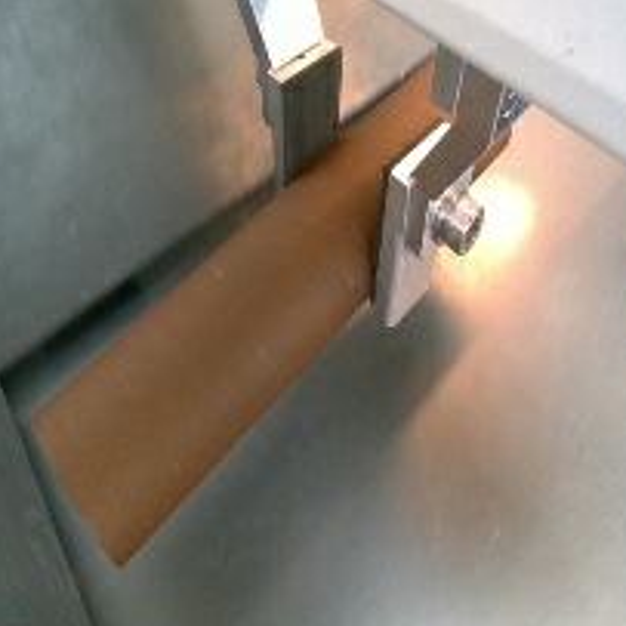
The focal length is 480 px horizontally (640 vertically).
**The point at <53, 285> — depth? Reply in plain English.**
Approximately 7 inches.

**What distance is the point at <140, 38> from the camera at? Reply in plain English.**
Somewhere near 7 inches.

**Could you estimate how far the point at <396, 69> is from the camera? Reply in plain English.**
Approximately 9 inches.

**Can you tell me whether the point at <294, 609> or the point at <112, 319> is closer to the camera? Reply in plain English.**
The point at <294, 609> is nearer the lens.

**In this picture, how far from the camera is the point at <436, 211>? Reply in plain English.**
Maybe 5 inches.

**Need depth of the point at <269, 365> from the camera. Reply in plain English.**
That's 5 inches.

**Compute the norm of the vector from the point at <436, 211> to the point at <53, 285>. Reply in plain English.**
Estimated: 5 inches.

